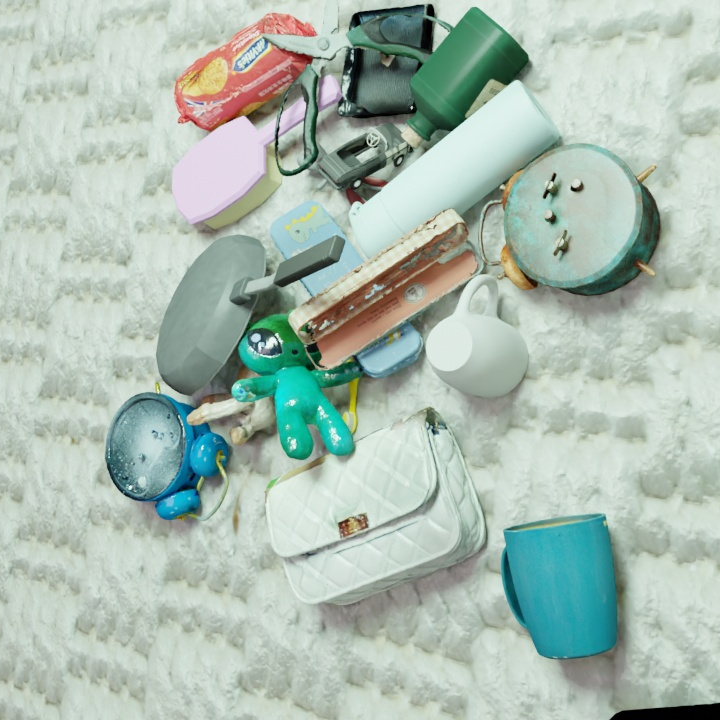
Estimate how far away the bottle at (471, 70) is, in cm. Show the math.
Edges: (505, 30), (414, 131)
True size across the line of sight: about 12.7 cm
Apparent size = sqrt((505 - 414)^2 + (131 - 30)^2) = 136 px
Focal length: about 920 px
Distance from the camera = focal length * true size / apparent size = 920 * 12.7 / 136 = 85.9 cm
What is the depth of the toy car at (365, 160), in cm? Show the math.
Edges: (322, 175), (404, 138)
True size across the line of sight: about 8.7 cm
Apparent size = sqrt((404 - 322)^2 + (175 - 138)^2) = 90 px
Distance from the camera = focal length * true size / apparent size = 920 * 8.7 / 90 = 88.9 cm
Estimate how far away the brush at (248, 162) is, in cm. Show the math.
Edges: (179, 212), (339, 87)
True size across the line of sight: about 21.7 cm
Apparent size = sqrt((339 - 179)^2 + (212 - 87)^2) = 203 px
Distance from the camera = focal length * true size / apparent size = 920 * 21.7 / 203 = 98.3 cm
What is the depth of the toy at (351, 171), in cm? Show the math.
Edges: (382, 133), (334, 187)
True size across the line of sight: about 7.4 cm
Apparent size = sqrt((382 - 334)^2 + (187 - 133)^2) = 72 px
Distance from the camera = focal length * true size / apparent size = 920 * 7.4 / 72 = 94.6 cm
